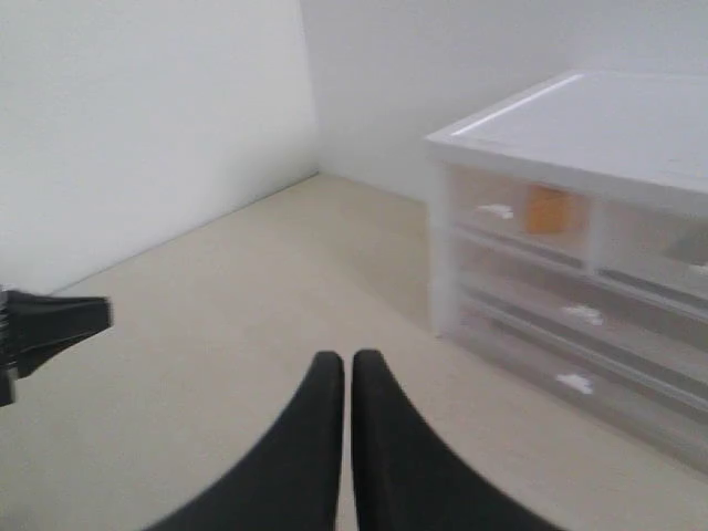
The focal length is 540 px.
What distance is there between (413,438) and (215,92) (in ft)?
3.247

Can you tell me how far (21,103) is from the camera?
0.795 meters

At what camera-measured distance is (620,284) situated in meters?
0.437

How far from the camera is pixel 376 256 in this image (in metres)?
0.857

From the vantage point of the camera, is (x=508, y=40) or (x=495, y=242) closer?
(x=495, y=242)

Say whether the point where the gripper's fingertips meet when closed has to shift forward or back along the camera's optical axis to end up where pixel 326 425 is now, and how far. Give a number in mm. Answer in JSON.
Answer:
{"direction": "back", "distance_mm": 36}

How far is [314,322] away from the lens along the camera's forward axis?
28.27 inches

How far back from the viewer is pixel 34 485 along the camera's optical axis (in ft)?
1.765

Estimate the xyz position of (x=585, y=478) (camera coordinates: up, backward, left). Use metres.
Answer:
(-0.196, -0.457, -0.194)

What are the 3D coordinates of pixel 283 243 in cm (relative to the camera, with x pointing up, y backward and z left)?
(-0.2, -94.7, 11.9)

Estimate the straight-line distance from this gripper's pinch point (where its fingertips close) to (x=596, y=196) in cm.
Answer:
35.5

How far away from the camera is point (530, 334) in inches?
20.99

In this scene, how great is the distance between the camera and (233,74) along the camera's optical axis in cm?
100.2

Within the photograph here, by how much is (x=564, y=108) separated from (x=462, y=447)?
1.157 feet

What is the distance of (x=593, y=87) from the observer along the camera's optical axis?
24.39 inches

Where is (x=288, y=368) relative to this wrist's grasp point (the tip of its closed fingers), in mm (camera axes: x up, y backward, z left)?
(-117, -521, 75)

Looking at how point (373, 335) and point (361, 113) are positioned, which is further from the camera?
point (361, 113)

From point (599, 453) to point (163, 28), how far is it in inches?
33.39

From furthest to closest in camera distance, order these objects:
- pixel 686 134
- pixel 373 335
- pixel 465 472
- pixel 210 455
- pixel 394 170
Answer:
1. pixel 394 170
2. pixel 373 335
3. pixel 210 455
4. pixel 686 134
5. pixel 465 472

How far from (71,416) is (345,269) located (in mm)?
404

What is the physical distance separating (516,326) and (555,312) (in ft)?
0.170

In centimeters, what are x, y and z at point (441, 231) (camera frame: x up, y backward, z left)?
(1.1, -57.4, -9.5)

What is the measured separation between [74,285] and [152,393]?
383mm

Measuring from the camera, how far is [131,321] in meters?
0.792

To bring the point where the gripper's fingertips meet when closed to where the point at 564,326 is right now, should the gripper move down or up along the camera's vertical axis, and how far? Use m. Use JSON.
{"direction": "down", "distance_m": 0.044}

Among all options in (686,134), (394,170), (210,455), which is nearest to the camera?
(686,134)
